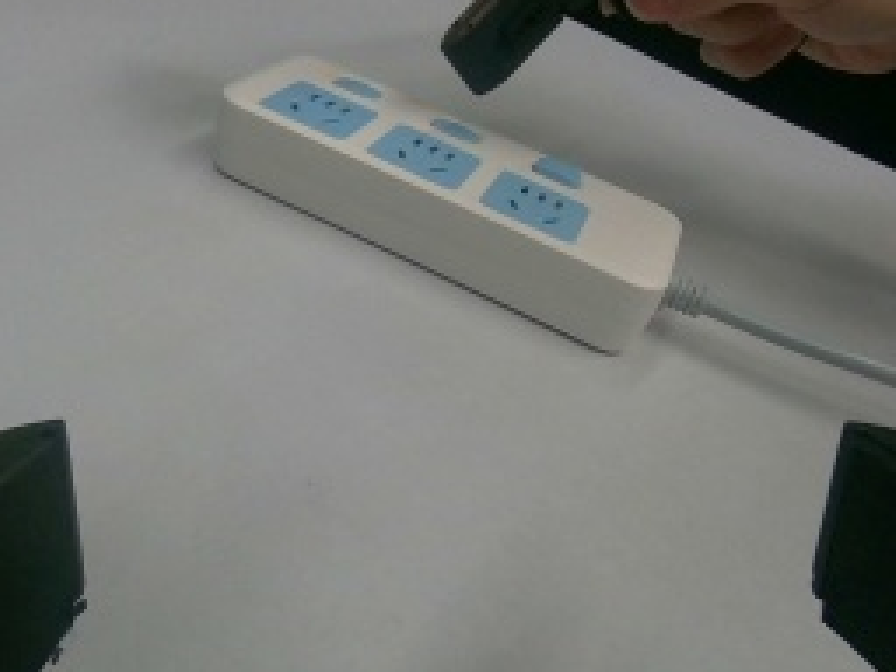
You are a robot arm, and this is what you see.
Along the camera's viewing axis, the power strip is twenty-five centimetres out.
In the real world, the longest dimension of the power strip is about sixteen centimetres.
